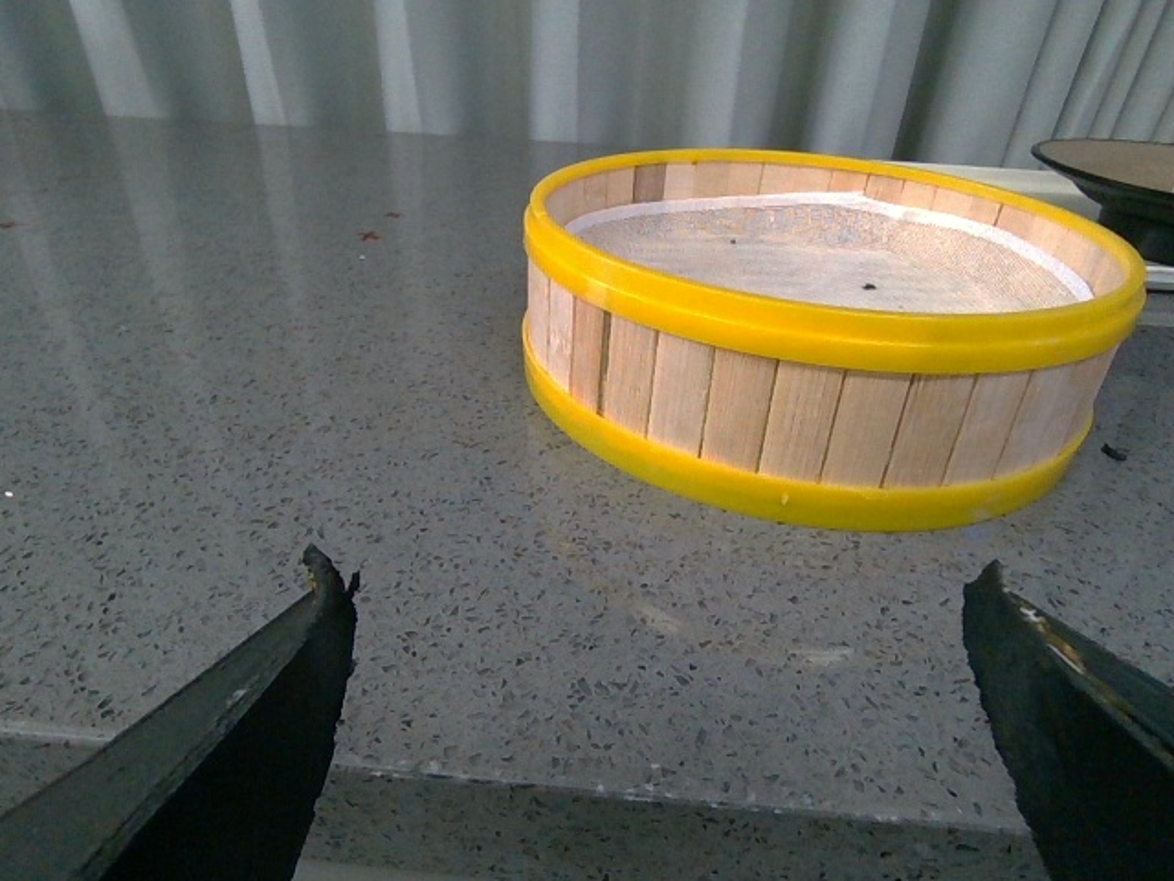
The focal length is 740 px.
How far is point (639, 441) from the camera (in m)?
0.229
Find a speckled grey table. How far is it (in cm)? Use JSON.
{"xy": [277, 331], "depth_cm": 32.3}
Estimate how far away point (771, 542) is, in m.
0.214
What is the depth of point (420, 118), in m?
0.726
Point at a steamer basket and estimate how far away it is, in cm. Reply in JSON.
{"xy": [826, 351], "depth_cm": 18.9}
